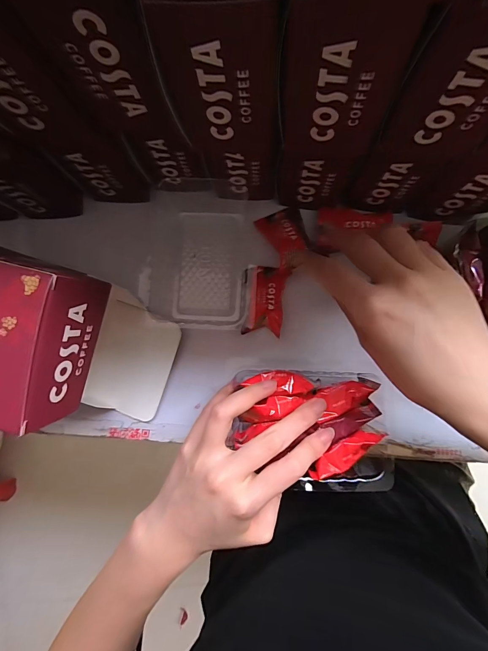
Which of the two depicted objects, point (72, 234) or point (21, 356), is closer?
point (21, 356)

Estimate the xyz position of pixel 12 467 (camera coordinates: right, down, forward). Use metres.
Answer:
(-0.697, 0.428, 1.006)

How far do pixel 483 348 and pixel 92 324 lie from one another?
0.23 metres

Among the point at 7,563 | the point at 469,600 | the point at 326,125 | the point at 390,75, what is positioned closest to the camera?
the point at 390,75

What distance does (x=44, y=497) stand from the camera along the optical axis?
108.4 cm

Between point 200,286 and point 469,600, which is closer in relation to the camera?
point 200,286

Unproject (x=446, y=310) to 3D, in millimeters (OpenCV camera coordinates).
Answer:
(113, -9, 186)

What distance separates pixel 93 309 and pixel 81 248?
0.379ft

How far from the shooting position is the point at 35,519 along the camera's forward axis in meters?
1.10

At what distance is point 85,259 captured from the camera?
11.69 inches

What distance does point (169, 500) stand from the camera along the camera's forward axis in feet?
0.79

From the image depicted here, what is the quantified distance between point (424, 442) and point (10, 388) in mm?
300

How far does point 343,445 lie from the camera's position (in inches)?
9.45

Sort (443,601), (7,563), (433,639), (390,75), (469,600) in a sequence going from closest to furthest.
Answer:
(390,75), (433,639), (443,601), (469,600), (7,563)

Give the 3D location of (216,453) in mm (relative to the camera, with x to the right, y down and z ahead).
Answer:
(-18, 87, 227)

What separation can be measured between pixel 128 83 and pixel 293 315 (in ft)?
0.66

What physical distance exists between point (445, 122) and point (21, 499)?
136.3cm

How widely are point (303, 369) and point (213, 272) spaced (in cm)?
11.6

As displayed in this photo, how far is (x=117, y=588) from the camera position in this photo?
0.814ft

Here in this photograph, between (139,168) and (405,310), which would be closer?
(405,310)

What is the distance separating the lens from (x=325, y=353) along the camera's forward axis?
0.980 feet

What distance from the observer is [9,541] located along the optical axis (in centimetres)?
107.5

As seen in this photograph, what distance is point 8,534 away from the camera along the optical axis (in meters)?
1.07
